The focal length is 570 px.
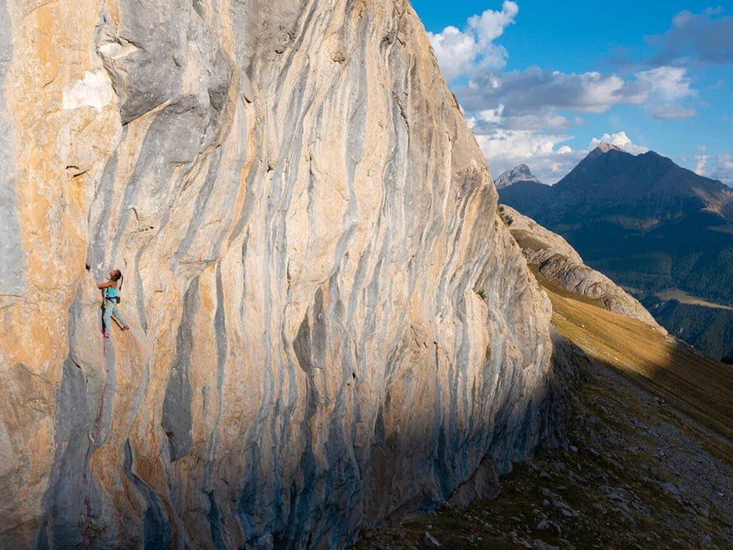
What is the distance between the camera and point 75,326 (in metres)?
13.9

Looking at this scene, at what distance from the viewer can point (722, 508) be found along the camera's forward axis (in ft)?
135

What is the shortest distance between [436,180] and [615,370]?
49422mm

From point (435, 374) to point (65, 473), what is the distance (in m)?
19.9

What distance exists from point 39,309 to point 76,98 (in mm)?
4903

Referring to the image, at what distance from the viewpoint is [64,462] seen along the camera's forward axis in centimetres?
1423

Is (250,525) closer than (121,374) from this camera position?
No

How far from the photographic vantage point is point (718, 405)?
74.5m

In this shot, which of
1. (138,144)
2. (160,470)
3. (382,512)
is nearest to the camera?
(138,144)

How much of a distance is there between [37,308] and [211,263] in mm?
5809

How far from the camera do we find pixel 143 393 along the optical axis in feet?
54.1

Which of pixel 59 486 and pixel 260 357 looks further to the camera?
pixel 260 357

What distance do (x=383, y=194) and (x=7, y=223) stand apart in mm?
15866

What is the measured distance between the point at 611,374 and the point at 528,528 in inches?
1482

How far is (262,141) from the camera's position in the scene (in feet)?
60.7

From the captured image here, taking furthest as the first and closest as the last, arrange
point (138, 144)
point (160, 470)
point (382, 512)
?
point (382, 512), point (160, 470), point (138, 144)

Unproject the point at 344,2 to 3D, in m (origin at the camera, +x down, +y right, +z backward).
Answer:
(-9.92, -0.80, -20.65)

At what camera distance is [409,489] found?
2983cm

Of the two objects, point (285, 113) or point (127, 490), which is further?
point (285, 113)

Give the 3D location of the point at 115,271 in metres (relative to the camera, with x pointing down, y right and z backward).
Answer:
(-0.10, -6.43, -14.38)

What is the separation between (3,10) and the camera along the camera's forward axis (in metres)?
11.4

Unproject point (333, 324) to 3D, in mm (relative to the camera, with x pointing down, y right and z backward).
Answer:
(2024, -1381, -23728)

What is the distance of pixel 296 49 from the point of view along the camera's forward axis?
1911cm
